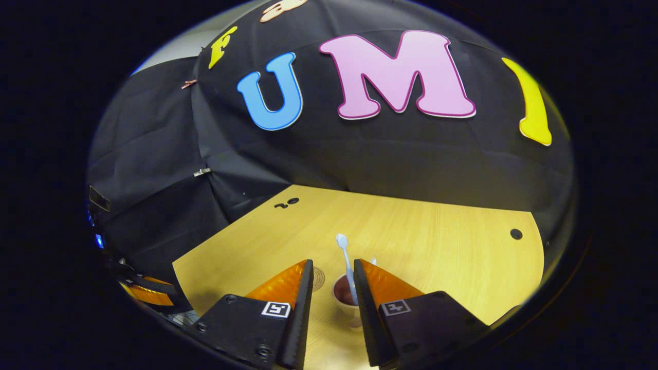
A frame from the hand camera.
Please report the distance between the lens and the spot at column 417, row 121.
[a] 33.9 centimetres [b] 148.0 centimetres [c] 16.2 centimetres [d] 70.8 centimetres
a
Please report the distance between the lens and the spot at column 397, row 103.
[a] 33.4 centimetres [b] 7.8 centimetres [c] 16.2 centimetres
a
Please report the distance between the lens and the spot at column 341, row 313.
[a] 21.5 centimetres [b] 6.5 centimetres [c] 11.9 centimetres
a
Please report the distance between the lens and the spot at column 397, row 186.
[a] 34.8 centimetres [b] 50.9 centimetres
b
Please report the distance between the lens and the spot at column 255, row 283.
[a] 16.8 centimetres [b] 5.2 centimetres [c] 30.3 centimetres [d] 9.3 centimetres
c
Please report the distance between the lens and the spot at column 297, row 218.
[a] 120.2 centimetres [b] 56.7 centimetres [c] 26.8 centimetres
b
